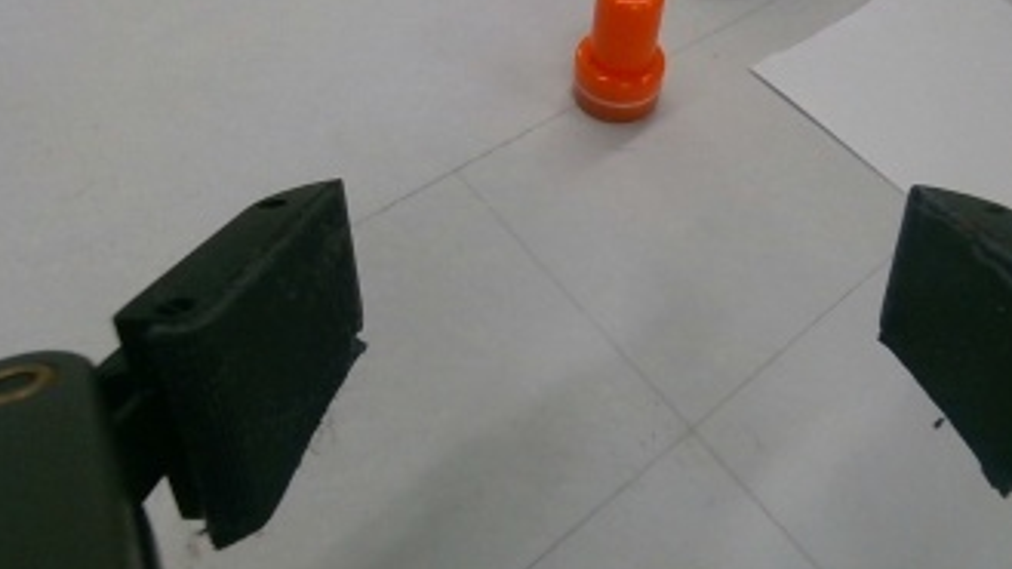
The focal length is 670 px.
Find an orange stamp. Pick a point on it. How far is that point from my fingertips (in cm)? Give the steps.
Where the fingertips would meet: at (607, 254), depth ≈ 10.8 cm
Orange stamp: at (619, 44), depth ≈ 17.8 cm
Forward = object depth - fingertip depth = 17.8 - 10.8 = 7.0 cm
Right of the fingertips ≈ 0.6 cm
Down from the fingertips ≈ -5.9 cm
Total distance = sqrt(forward^2 + right^2 + down^2) = sqrt(7.0^2 + 0.6^2 + (-5.9)^2) = 9.2 cm
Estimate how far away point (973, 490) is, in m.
0.146
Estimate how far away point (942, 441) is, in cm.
15.2
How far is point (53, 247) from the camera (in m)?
0.157
